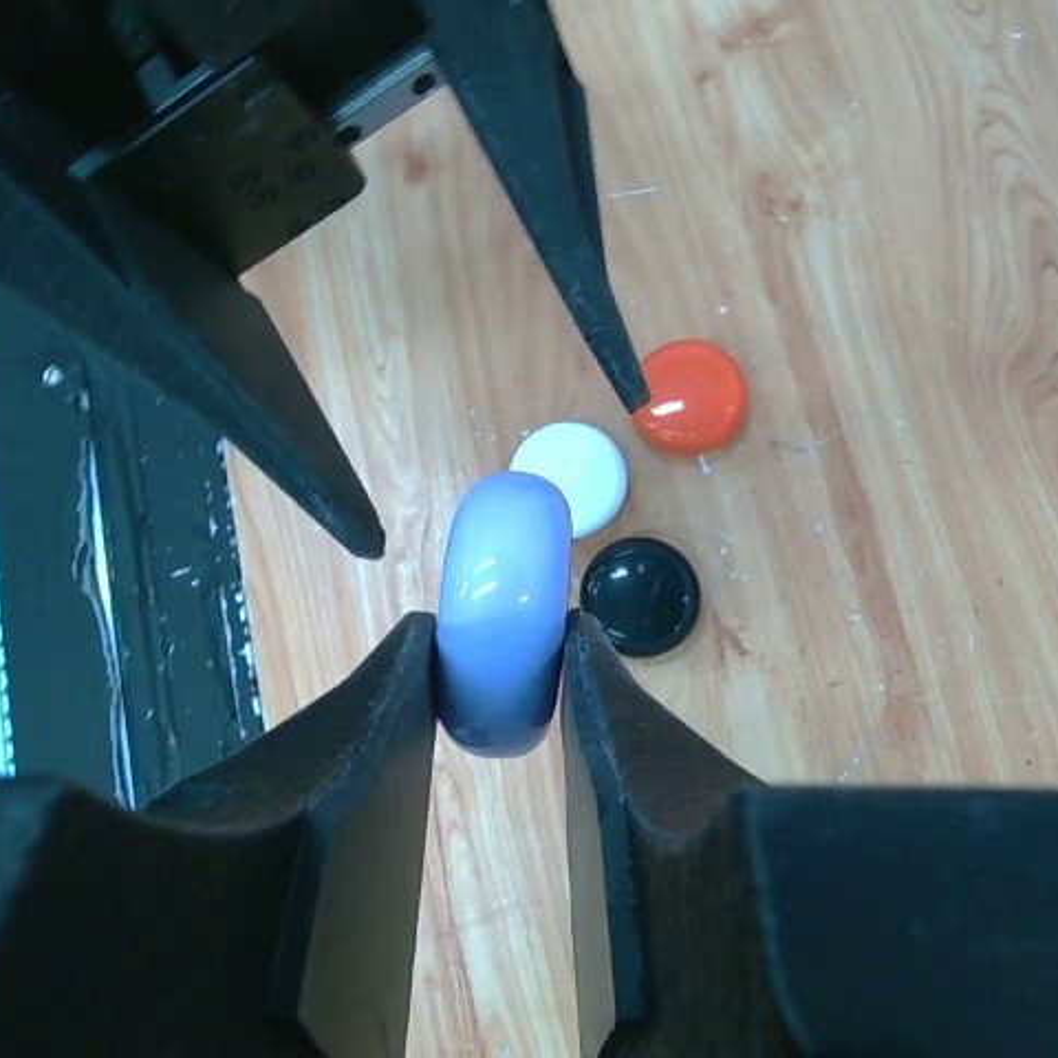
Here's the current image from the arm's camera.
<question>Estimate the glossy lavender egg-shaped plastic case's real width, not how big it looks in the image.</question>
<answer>2.0 centimetres.</answer>
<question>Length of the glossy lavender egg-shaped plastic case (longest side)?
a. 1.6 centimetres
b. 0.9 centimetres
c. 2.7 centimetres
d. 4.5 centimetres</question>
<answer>d</answer>
